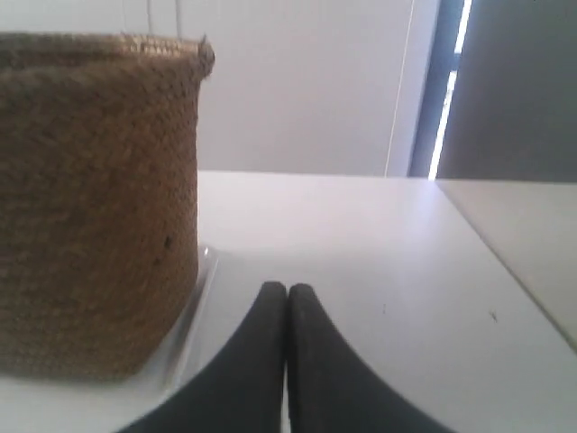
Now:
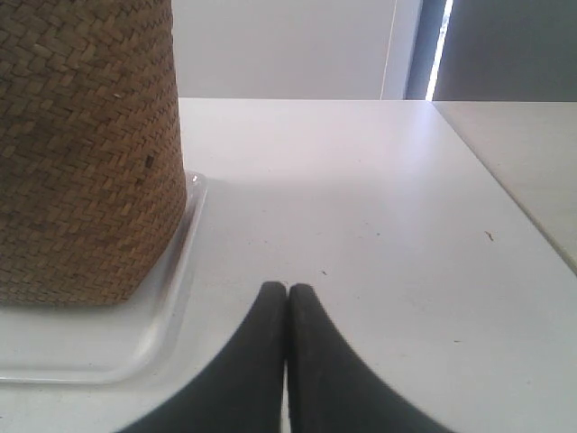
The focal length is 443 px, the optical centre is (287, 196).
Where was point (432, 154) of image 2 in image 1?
[434, 234]
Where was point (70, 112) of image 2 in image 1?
[104, 203]
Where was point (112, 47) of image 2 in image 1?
[146, 149]
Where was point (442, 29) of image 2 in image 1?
[444, 108]
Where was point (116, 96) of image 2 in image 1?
[145, 188]
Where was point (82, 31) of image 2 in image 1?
[122, 138]
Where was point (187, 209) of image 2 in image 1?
[198, 282]
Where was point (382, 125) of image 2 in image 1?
[387, 202]
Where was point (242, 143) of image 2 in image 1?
[253, 215]
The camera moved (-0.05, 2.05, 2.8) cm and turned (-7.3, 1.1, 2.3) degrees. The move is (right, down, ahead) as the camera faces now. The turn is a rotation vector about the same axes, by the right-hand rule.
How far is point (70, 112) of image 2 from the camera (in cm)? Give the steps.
Same point in image 1: (104, 203)
Lens distortion: small
With the camera's turn undone = (104, 203) rotated by (7.3, -1.1, -2.3) degrees = (92, 154)
Parallax in y = 154 - 112 = 42 px
Pixels from centre = 154 - 196 = -42 px
Depth = (focal length × move down - pixels from centre × move ahead) / parallax = (443 × 2.05 - (-42) × 2.8) / 42 = (908.15 - (-117.6)) / 42 = 1025.75 / 42 = 24.4 cm
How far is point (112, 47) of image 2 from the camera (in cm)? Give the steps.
Same point in image 1: (146, 149)
Lens distortion: small
With the camera's turn undone = (146, 149) rotated by (7.3, -1.1, -2.3) degrees = (130, 96)
Parallax in y = 96 - 47 = 49 px
Pixels from centre = 96 - 196 = -100 px
Depth = (focal length × move down - pixels from centre × move ahead) / parallax = (443 × 2.05 - (-100) × 2.8) / 49 = (908.15 - (-280)) / 49 = 1188.15 / 49 = 24.2 cm
